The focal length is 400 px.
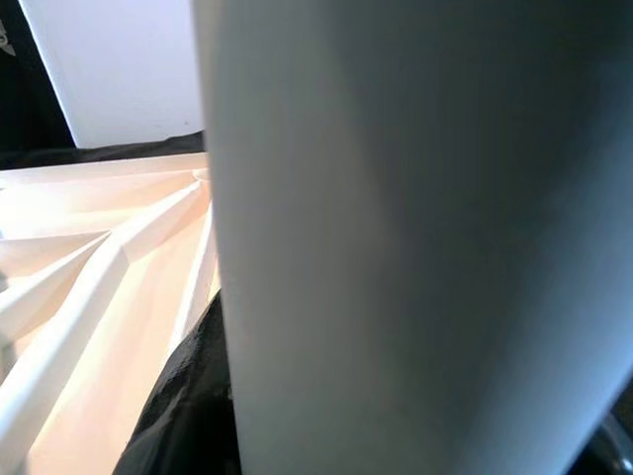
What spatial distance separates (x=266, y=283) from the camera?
6.2cm

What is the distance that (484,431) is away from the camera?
60mm

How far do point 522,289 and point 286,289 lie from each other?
3.2 cm

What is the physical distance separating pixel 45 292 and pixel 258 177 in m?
0.257

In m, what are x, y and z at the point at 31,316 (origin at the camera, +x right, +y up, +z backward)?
(-0.178, -0.052, -0.247)

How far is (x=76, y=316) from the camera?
0.802ft

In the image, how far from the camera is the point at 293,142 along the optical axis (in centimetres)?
6.6

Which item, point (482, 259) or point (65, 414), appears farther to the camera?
point (65, 414)

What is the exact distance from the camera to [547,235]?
0.158 feet

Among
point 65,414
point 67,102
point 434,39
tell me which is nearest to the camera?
point 434,39

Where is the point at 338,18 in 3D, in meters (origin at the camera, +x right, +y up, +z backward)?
(0.003, 0.027, -0.049)

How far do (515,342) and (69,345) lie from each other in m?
0.244

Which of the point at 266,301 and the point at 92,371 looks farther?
the point at 92,371

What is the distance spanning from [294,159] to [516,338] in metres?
0.042

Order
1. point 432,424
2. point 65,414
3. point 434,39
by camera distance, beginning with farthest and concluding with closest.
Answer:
point 65,414, point 432,424, point 434,39

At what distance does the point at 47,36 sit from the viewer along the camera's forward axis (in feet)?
1.752

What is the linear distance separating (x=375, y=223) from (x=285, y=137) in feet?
0.104

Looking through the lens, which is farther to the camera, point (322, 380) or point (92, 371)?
point (92, 371)

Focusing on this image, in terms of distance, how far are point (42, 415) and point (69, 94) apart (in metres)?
0.517

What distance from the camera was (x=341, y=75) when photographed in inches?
1.92

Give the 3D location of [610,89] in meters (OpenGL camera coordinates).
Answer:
(0.030, 0.015, -0.041)

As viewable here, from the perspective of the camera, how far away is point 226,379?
0.065m

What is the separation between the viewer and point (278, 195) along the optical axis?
71 millimetres
